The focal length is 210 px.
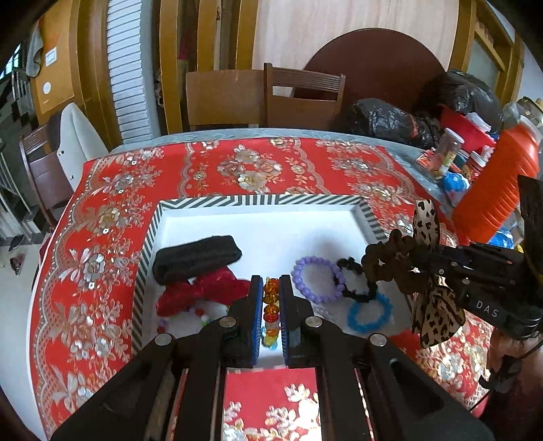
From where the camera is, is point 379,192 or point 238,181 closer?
point 238,181

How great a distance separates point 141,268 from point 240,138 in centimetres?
39.3

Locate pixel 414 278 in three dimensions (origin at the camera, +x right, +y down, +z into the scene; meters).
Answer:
(0.134, 0.048, 0.159)

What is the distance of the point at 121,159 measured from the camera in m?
0.393

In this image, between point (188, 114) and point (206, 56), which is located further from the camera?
point (188, 114)

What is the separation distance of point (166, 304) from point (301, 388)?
17.0 cm

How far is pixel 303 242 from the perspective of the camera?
300 mm

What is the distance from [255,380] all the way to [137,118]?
45.35 inches

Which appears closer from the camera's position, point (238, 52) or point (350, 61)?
point (238, 52)

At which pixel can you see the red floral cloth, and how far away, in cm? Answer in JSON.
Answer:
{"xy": [101, 271], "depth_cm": 22.8}

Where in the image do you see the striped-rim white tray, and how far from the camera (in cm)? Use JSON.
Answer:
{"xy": [368, 217], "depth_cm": 31.6}

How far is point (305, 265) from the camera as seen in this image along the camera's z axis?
27.5 cm

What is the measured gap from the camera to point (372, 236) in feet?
0.999

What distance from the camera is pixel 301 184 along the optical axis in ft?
1.299

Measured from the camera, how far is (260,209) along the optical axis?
321 mm

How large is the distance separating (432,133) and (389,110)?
350 millimetres

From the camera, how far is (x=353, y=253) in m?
0.296

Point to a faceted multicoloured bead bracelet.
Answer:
(270, 305)

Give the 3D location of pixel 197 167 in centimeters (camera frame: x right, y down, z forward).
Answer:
(-15.4, -12.6, 40.1)

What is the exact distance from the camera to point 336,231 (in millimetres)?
320
